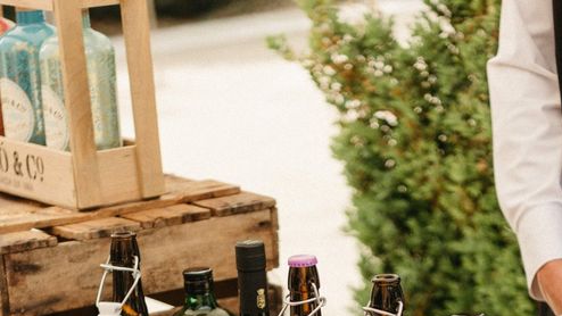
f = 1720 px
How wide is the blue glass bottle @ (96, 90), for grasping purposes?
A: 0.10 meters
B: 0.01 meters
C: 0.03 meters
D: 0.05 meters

A

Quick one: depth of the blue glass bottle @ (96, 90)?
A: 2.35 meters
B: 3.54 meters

A

